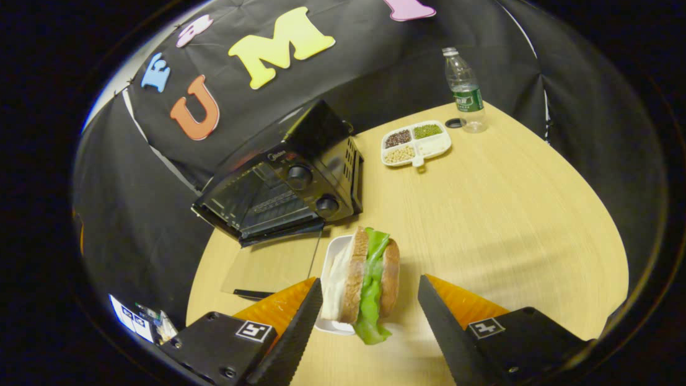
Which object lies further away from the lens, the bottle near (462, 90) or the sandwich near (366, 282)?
bottle
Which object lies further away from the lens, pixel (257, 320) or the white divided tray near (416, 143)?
white divided tray near (416, 143)
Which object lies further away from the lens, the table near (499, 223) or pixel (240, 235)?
pixel (240, 235)
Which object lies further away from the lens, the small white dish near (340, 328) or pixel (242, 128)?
pixel (242, 128)
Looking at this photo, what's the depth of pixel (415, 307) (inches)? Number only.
7.2
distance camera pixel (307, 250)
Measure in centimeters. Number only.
35.8
